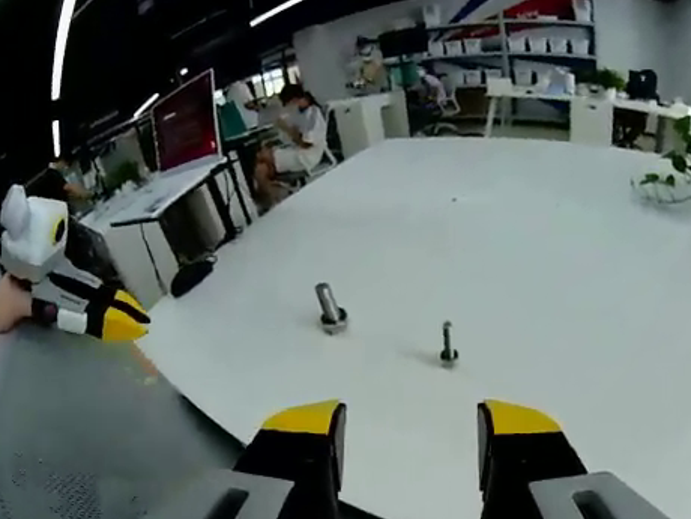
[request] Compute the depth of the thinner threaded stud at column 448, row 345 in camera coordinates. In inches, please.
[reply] Around 12.4 inches.
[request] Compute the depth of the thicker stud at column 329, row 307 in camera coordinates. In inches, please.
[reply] Around 15.5 inches.
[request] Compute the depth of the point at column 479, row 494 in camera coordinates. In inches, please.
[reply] Around 7.6 inches.
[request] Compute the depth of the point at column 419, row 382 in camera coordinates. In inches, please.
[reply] Around 12.2 inches.
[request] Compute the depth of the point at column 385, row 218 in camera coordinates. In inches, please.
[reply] Around 25.6 inches.
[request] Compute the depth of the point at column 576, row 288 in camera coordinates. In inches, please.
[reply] Around 13.7 inches.
